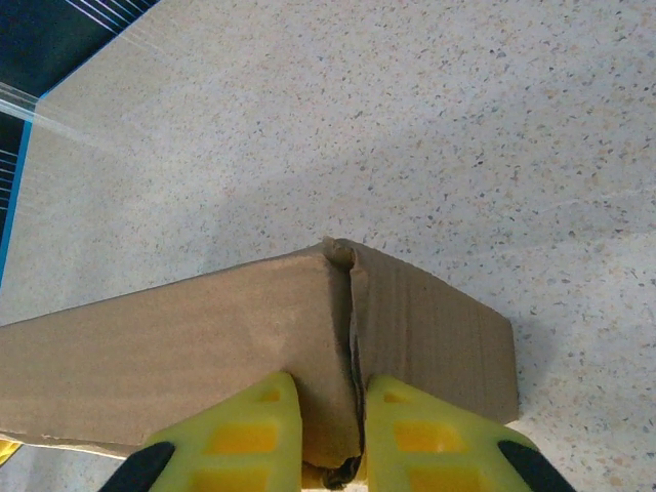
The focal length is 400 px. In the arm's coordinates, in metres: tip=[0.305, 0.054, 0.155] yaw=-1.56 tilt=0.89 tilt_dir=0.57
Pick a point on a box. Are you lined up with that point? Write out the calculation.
Box: pixel (154, 349)
Where the gripper would land if lowered vertically: (335, 399)
Gap right in the image: about -0.062 m
Gap up in the image: about 0.013 m
Image right, in the arm's axes = (cos(yaw), sin(yaw)) = (cos(-1.56), sin(-1.56)) = (0.011, -1.000)
Image up, in the arm's axes = (-sin(yaw), cos(yaw)) = (1.000, 0.011)
Move = gap right * image right + gap up * image up = -0.062 * (0.011, -1.000) + 0.013 * (1.000, 0.011) = (0.012, 0.062) m
Target = tip + move = (0.305, 0.054) + (0.012, 0.062) = (0.317, 0.116) m
Distance to move = sqrt(0.012^2 + 0.062^2) = 0.063 m
Lined up (within 0.02 m)? 0.063 >= 0.02, so no
